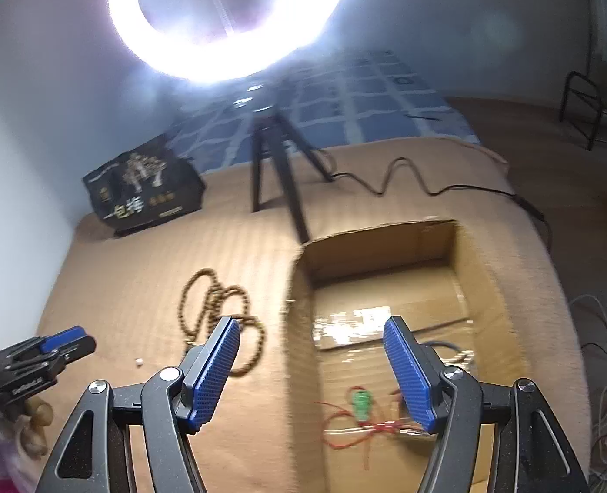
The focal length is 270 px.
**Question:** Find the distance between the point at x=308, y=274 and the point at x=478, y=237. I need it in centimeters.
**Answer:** About 21.7 cm, straight-line.

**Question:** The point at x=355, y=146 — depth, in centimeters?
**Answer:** Depth: 45.8 cm.

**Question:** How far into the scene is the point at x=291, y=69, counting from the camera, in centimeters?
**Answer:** Around 85.6 cm.

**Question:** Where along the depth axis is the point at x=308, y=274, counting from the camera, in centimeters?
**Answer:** About 27.4 cm.

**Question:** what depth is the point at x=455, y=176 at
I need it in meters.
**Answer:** I'd estimate 0.356 m.

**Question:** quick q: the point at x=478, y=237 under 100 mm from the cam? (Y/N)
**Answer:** N.

